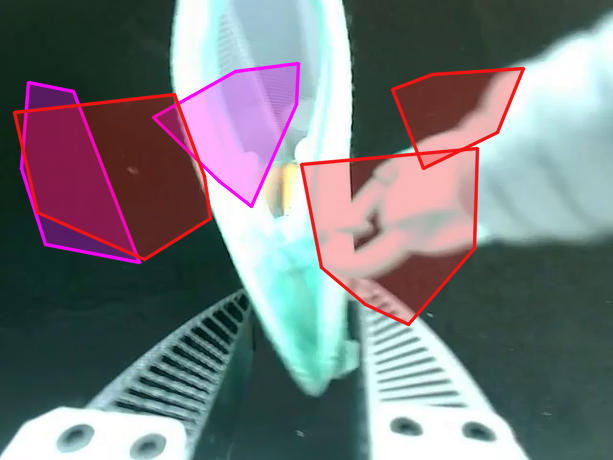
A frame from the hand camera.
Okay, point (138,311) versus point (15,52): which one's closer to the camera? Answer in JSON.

{"estimate": "point (138,311)"}

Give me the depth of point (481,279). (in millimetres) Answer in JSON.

{"estimate_mm": 312}

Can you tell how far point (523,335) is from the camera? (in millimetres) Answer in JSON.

{"estimate_mm": 300}

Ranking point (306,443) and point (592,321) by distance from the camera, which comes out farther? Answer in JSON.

{"estimate": "point (592,321)"}

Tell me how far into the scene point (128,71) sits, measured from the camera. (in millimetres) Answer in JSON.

{"estimate_mm": 341}

